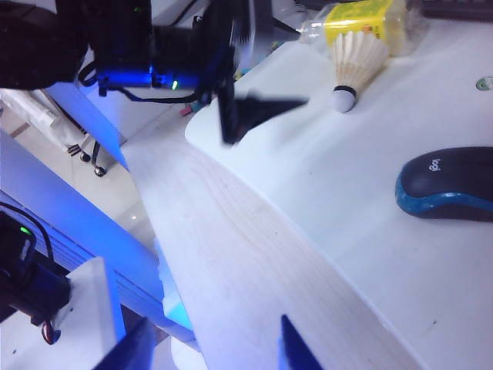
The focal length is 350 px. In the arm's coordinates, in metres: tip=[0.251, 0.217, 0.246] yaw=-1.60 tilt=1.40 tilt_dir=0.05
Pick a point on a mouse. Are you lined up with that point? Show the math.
Mouse: at (445, 183)
Spot straight below the gripper: below the picture
Gap right in the picture ≈ 0.099 m
Gap up in the picture ≈ 0.145 m
Picture right, in the arm's axes = (cos(yaw), sin(yaw)) = (cos(-1.60), sin(-1.60)) = (-0.029, -1.000)
Picture up, in the arm's axes = (-sin(yaw), cos(yaw)) = (1.000, -0.029)
Move = gap right · picture right + gap up · picture up = 0.099 · (-0.029, -1.000) + 0.145 · (1.000, -0.029) = (0.142, -0.103) m
Target = tip + move = (0.251, 0.217) + (0.142, -0.103) = (0.393, 0.114) m
Length of the move = √(0.142² + (-0.103)²) = 0.175 m
Lined up (within 0.02 m)? 0.175 ≥ 0.02, so no
